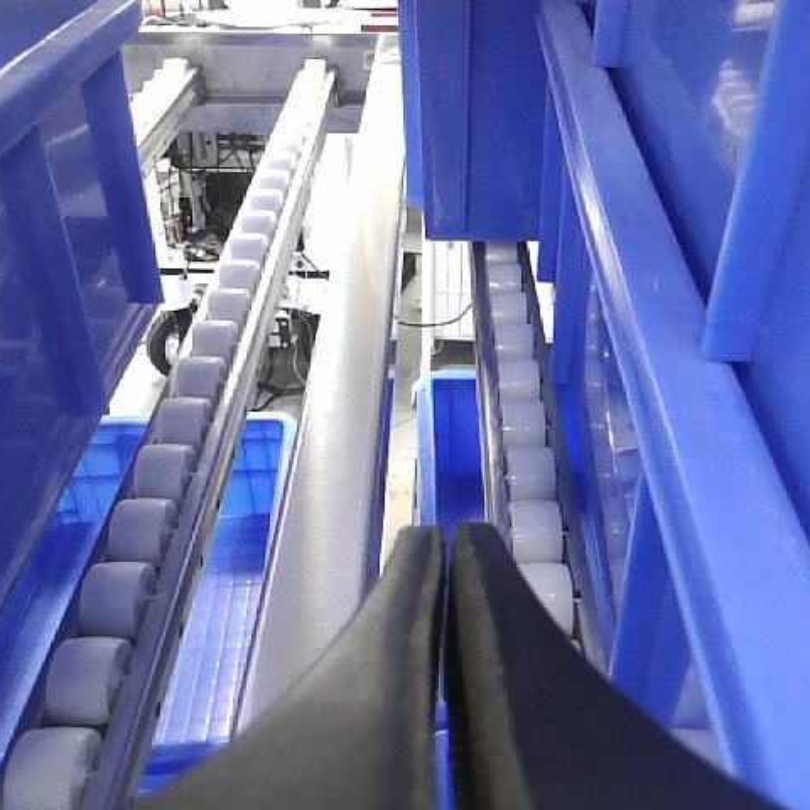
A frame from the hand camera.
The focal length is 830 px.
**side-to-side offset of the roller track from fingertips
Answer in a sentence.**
The left/right displacement of the roller track relative to the tool tip is 12.1 cm left.

